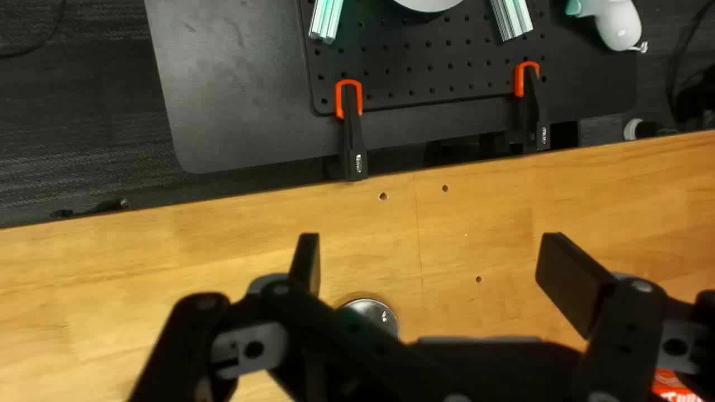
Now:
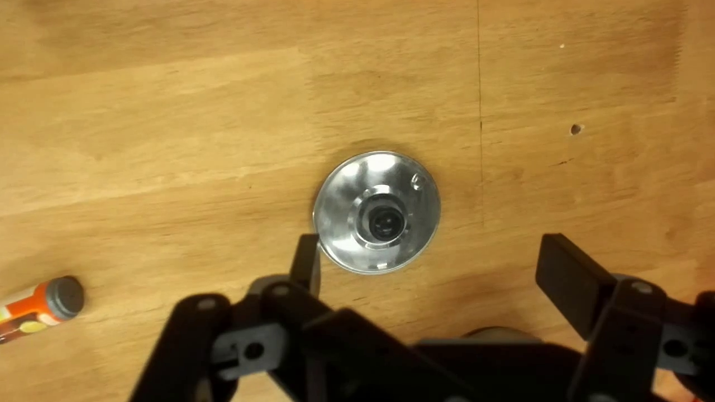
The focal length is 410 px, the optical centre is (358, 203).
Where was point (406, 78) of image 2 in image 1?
[378, 257]
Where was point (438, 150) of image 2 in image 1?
[398, 295]
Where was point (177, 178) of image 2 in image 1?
hidden
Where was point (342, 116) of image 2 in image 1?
[342, 279]
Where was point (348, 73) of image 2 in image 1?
[345, 256]
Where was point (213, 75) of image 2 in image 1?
[270, 261]
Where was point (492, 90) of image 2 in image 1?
[427, 261]
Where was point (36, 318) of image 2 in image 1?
out of view
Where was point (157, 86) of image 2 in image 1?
[239, 268]
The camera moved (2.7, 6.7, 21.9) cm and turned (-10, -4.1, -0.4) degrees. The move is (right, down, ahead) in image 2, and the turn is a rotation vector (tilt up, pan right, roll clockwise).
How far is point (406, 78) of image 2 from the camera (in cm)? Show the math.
Same point in image 1: (378, 257)
Lens distortion: small
Without the rotation = (378, 257) rotated by (10, 4.1, 0.4) degrees = (407, 185)
Shift in y = 185 - 78 = 107 px
Pixels from centre = 185 - 203 = -18 px
Depth = (focal length · move down - pixels from centre · move ahead) / shift = (410 · 6.7 - (-18) · 21.9) / 107 = (2747 - (-394.2)) / 107 = 3141.2 / 107 = 29.4 cm
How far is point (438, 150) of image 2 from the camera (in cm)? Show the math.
Same point in image 1: (398, 295)
Lens distortion: small
Without the rotation = (398, 295) rotated by (10, 4.1, 0.4) degrees = (426, 223)
Shift in y = 223 - 150 = 73 px
Pixels from centre = 223 - 203 = 20 px
Depth = (focal length · move down - pixels from centre · move ahead) / shift = (410 · 6.7 - 20 · 21.9) / 73 = (2747 - 438) / 73 = 2309 / 73 = 31.6 cm
